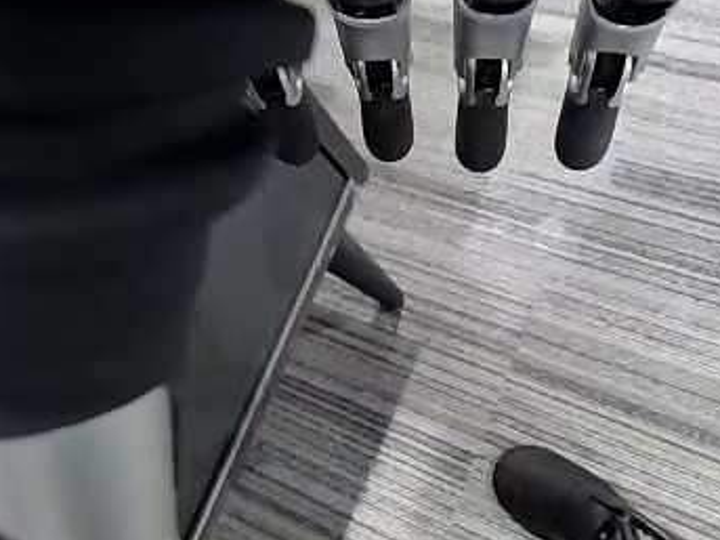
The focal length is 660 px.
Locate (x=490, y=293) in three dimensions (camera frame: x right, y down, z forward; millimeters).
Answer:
(124, 21, 615)

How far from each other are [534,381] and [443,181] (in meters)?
0.23

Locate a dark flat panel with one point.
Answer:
[265, 299]

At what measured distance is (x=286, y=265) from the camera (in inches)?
15.46

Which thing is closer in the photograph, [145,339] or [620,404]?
[145,339]

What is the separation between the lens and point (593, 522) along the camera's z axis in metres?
0.48

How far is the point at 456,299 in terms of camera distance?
0.62 meters

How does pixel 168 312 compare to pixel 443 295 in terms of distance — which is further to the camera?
pixel 443 295

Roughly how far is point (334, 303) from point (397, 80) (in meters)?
0.51

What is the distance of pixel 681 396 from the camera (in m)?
0.53

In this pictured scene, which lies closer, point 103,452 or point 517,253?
point 103,452

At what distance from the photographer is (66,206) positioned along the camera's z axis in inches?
2.28

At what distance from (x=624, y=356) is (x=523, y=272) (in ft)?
0.40

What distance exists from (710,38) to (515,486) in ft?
1.53

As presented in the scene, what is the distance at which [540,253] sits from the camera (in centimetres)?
61.2

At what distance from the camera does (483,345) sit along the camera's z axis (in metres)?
0.60

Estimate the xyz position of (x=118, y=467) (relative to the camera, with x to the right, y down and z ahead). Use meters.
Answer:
(-0.026, 0.021, 0.074)

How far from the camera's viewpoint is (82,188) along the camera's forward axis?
5.8 cm
